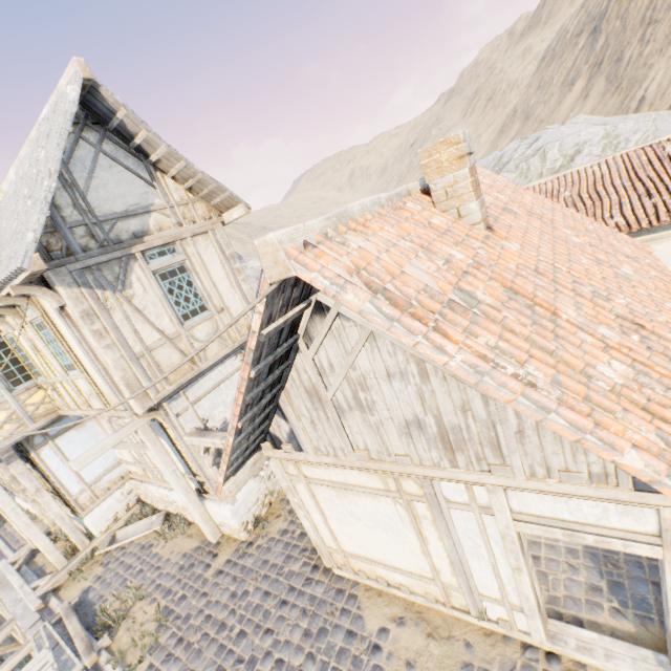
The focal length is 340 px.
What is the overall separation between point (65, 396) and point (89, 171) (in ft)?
17.8

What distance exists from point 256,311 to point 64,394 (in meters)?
8.42

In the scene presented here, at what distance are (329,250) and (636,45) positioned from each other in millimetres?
56943

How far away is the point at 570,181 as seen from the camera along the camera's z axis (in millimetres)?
11117

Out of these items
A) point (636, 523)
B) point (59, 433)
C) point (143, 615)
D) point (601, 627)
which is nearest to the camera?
point (636, 523)

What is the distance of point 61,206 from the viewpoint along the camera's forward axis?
6.10 metres

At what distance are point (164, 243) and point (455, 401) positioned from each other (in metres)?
6.98

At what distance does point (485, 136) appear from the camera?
220 feet

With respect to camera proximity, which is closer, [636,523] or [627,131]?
[636,523]

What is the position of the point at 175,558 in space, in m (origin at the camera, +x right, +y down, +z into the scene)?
(-3.99, 5.56, 8.37)

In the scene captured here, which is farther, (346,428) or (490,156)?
(490,156)

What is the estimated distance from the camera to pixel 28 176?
21.2ft

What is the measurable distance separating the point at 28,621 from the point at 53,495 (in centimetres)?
332

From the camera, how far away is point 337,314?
343cm

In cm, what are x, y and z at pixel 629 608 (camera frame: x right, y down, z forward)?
(392, 364, 448)

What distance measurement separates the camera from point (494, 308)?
9.07ft

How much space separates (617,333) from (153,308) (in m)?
7.61

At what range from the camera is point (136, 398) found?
6602mm

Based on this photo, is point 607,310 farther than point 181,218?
No

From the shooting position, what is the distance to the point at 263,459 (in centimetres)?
545

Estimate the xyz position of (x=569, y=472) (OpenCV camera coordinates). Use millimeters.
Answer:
(2075, 1211, 2971)

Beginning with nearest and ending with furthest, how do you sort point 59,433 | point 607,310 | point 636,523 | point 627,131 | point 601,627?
point 636,523, point 607,310, point 601,627, point 59,433, point 627,131

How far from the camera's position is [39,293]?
5.66m
